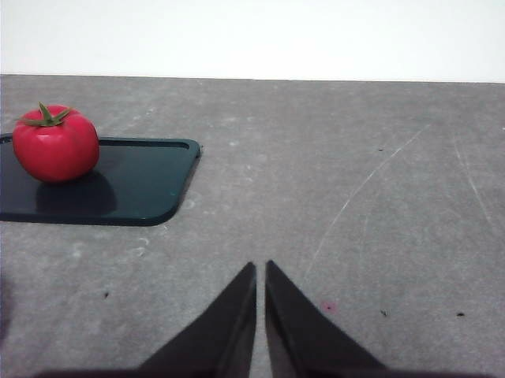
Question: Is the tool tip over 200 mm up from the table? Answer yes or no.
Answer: No

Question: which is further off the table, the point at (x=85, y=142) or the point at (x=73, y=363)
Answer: The point at (x=85, y=142)

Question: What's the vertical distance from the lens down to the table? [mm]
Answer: Roughly 208 mm

